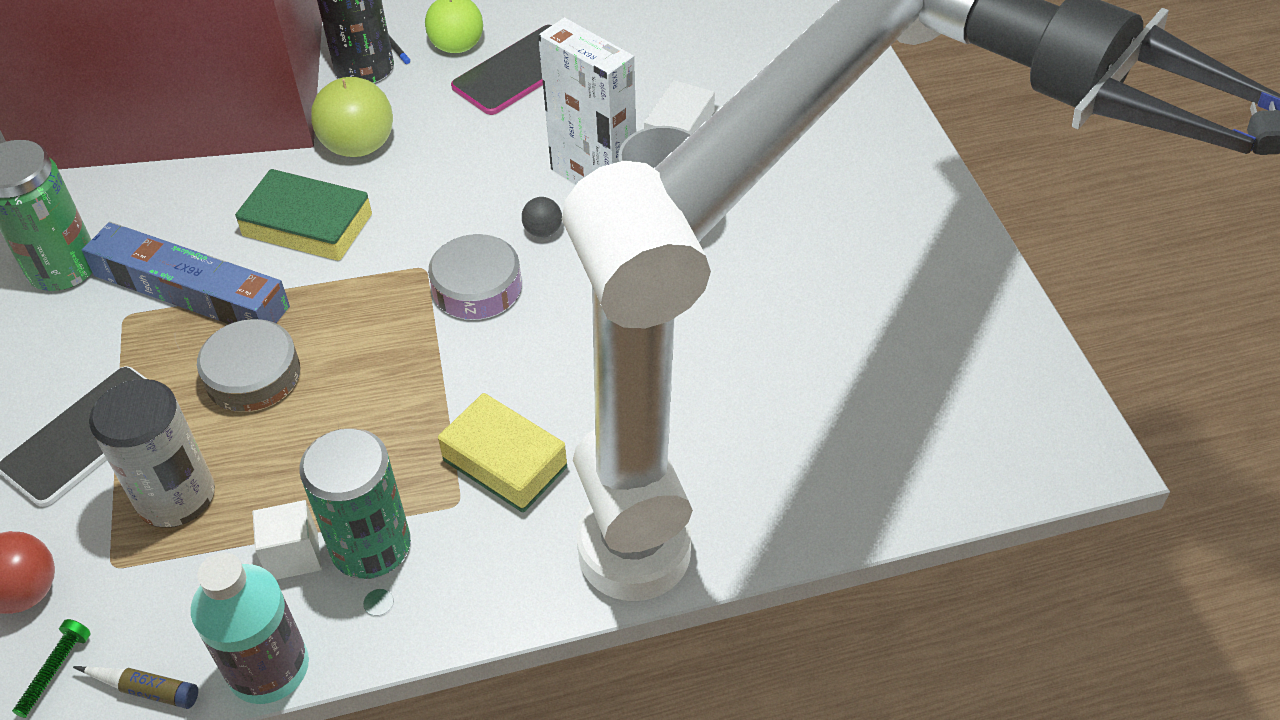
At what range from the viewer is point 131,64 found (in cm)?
130.0

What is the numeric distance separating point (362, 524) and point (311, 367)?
0.825ft

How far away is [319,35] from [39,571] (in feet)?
2.362

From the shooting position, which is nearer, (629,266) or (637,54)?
(629,266)

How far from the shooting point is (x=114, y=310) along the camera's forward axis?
4.143 feet

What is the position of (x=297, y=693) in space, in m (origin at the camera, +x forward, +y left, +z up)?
(1.012, 0.259, -0.252)

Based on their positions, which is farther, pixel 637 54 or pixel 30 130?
pixel 637 54

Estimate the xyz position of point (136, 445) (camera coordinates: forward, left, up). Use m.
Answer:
(1.016, 0.382, -0.065)

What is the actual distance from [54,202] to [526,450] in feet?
1.630

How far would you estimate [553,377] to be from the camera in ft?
3.943

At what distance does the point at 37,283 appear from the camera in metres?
1.267

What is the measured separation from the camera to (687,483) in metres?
1.127

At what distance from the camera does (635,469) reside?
947mm

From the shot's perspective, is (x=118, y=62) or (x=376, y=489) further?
(x=118, y=62)

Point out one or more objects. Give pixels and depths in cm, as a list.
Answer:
- can (152, 452): 102.9 cm
- coin (378, 602): 105.8 cm

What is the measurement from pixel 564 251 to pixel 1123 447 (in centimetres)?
54.2

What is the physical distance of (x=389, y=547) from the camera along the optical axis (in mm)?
1050

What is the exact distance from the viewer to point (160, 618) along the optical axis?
1055 mm
